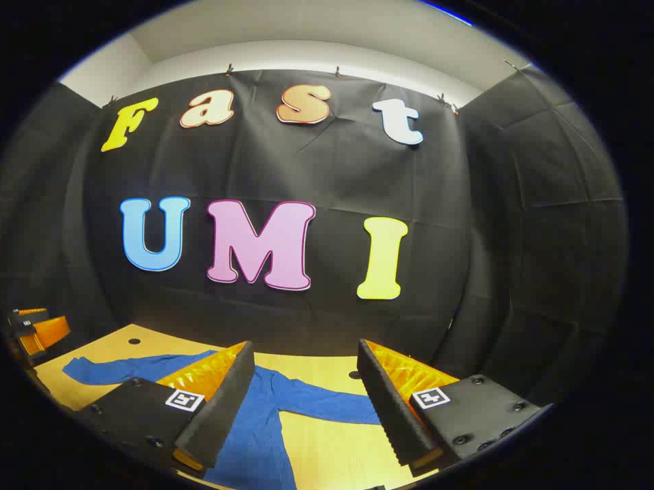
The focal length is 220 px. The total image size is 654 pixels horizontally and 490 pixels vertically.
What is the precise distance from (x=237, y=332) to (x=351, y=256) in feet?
1.70

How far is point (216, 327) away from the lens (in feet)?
2.25

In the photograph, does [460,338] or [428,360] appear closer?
[460,338]

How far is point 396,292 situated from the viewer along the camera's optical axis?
2.468ft

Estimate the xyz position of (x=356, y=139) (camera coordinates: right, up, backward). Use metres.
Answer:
(0.117, 0.432, -0.706)

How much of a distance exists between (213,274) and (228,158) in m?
0.46

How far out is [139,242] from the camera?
1.943 ft

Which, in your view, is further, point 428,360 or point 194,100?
point 428,360

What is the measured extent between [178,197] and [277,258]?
438 mm

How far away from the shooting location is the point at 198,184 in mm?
638

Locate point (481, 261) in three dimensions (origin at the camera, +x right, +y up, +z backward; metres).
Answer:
(0.651, -0.072, -0.742)

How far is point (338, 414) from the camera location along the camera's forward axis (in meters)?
0.40

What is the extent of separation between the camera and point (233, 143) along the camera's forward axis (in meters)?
0.64

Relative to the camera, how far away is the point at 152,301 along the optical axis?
631mm

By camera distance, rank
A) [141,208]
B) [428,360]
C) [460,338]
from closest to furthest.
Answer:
[141,208], [460,338], [428,360]

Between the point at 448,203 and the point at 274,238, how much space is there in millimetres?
692

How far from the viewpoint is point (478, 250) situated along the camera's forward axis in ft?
2.52
